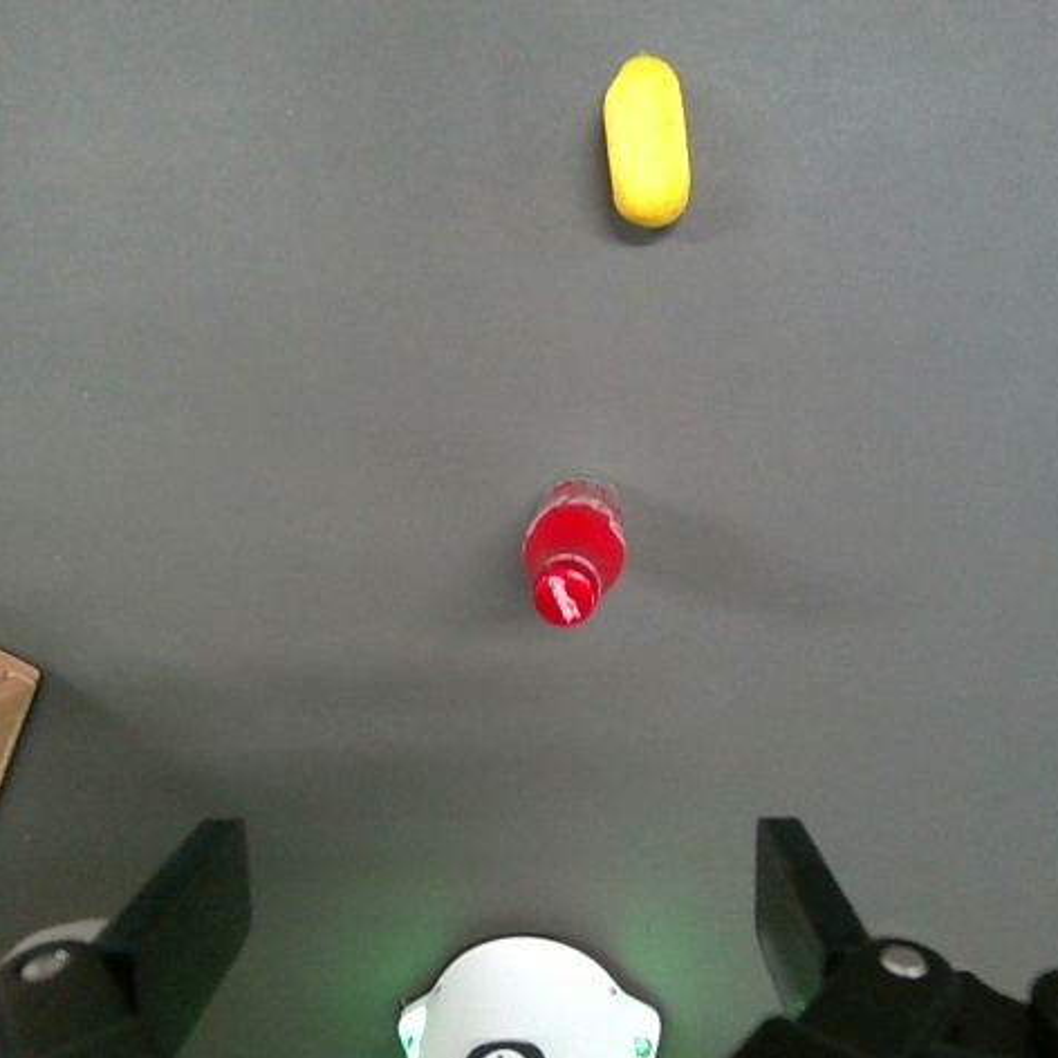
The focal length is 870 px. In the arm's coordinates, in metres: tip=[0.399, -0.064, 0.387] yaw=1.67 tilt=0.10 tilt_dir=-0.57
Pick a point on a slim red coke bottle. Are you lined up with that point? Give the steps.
Slim red coke bottle: at (572, 548)
Where the gripper would land: (562, 542)
Gap right in the picture ≈ 0.005 m
Gap up in the picture ≈ -0.003 m
Picture right, in the arm's axes = (cos(yaw), sin(yaw)) = (cos(1.67), sin(1.67)) = (-0.099, 0.995)
Picture up, in the arm's axes = (-sin(yaw), cos(yaw)) = (-0.995, -0.099)
Move = gap right × picture right + gap up × picture up = 0.005 × (-0.099, 0.995) + (-0.003) × (-0.995, -0.099) = (0.002, 0.005) m
Goal = tip + move = (0.399, -0.064) + (0.002, 0.005) = (0.401, -0.059) m
Length of the move = √(0.002² + 0.005²) = 0.005 m
Lined up (within 0.02 m)? 0.005 < 0.02, so yes
